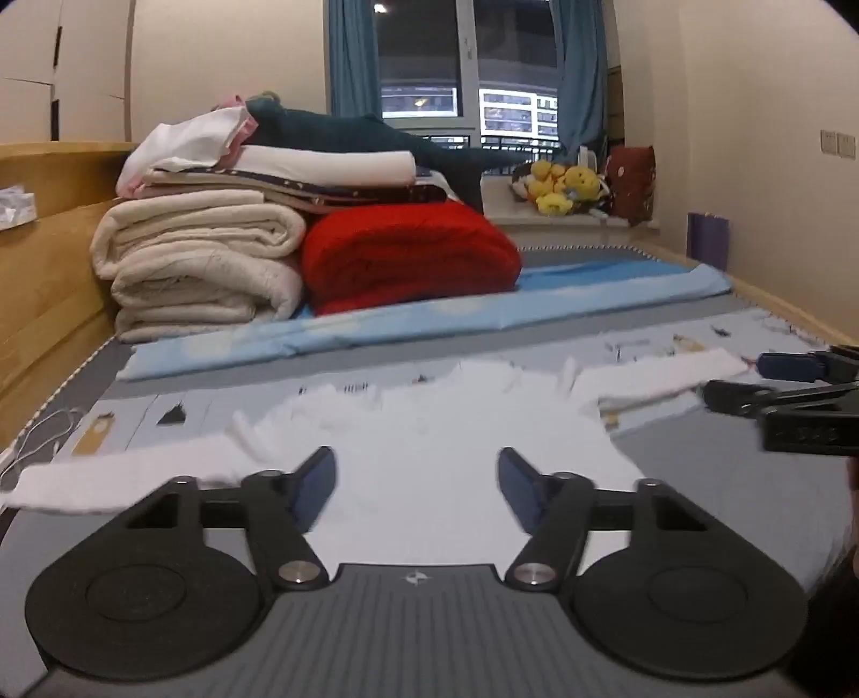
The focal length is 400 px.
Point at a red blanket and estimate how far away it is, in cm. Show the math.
Position in the image: (368, 255)
Edge pixels: (301, 265), (508, 239)
Apparent size = sqrt((508 - 301)^2 + (265 - 239)^2) = 209 px
True size ≈ 52.8 cm
Depth = focal length * true size / apparent size = 400 * 52.8 / 209 = 101.1 cm
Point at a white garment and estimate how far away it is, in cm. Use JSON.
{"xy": [416, 495], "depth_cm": 41.5}
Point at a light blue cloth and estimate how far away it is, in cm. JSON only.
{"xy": [252, 342], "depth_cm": 81.9}
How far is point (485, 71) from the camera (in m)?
1.965
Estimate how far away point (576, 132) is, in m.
1.902
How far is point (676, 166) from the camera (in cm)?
141.4
